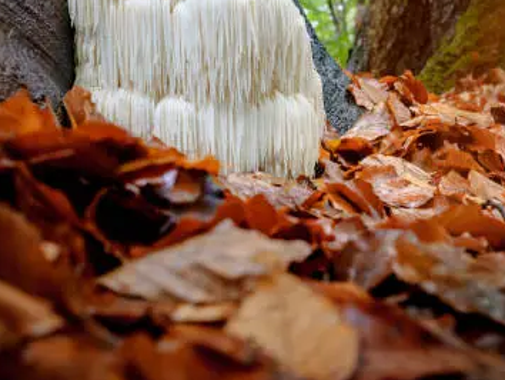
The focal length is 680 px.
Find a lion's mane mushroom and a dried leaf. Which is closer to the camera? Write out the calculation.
Lion's mane mushroom: at (193, 47), depth ≈ 48.2 cm
Dried leaf: at (206, 266), depth ≈ 27.8 cm
Compare the depths: 27.8 < 48.2
Closer: dried leaf
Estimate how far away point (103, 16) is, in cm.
51.5
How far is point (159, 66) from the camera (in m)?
0.494
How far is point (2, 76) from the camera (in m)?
0.460
